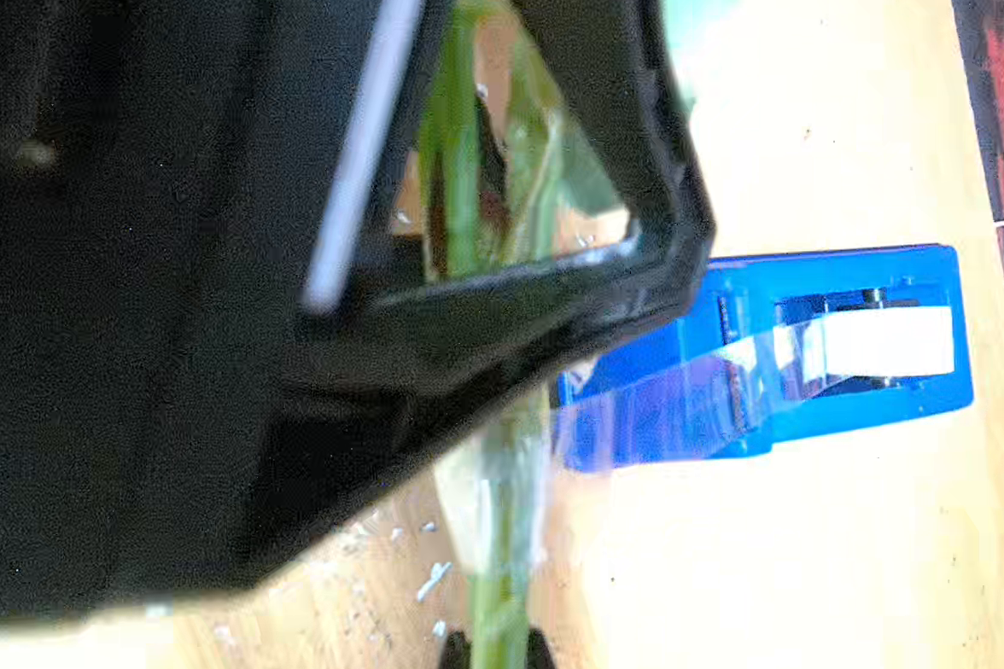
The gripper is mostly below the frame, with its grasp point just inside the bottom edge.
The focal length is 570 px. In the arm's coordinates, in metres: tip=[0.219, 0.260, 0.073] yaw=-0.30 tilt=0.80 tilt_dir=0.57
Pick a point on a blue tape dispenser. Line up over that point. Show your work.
Blue tape dispenser: pixel (812, 345)
Going straight down, the gripper lands at: (346, 566)
Gap right in the image ≈ 0.125 m
Gap up in the image ≈ 0.056 m
Image right, in the arm's axes = (cos(yaw), sin(yaw)) = (cos(-0.30), sin(-0.30)) = (0.955, -0.296)
Image up, in the arm's axes = (-sin(yaw), cos(yaw)) = (0.296, 0.955)
Move = gap right * image right + gap up * image up = 0.125 * (0.955, -0.296) + 0.056 * (0.296, 0.955) = (0.136, 0.016) m
New position = tip + move = (0.219, 0.260) + (0.136, 0.016) = (0.355, 0.276) m
Distance to move = sqrt(0.136^2 + 0.016^2) = 0.137 m
Already lined up (within 0.02 m)? 0.137 >= 0.02, so no
